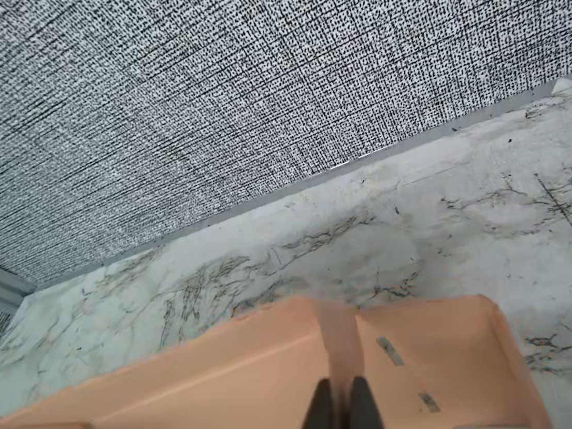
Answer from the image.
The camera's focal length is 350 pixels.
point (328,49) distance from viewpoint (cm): 32.1
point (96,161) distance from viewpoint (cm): 46.2
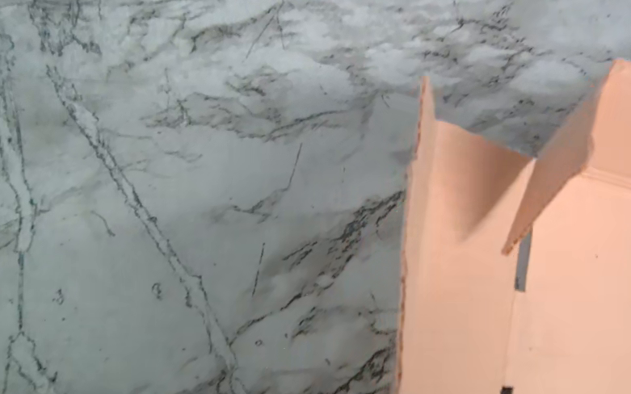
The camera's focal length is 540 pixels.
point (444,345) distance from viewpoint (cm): 14.8
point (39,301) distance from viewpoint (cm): 22.3
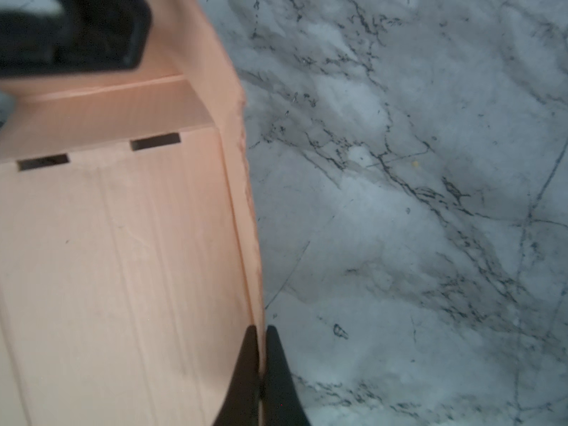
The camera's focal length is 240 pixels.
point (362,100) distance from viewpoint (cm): 13.1
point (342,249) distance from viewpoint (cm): 12.6
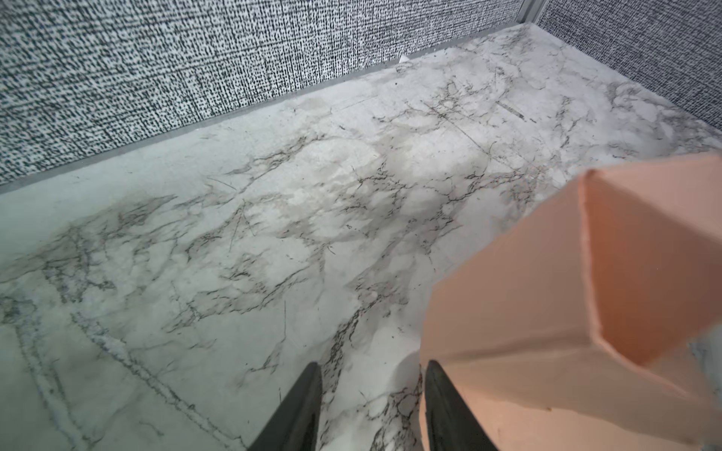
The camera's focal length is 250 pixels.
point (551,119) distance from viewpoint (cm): 33.6
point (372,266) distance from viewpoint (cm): 19.7
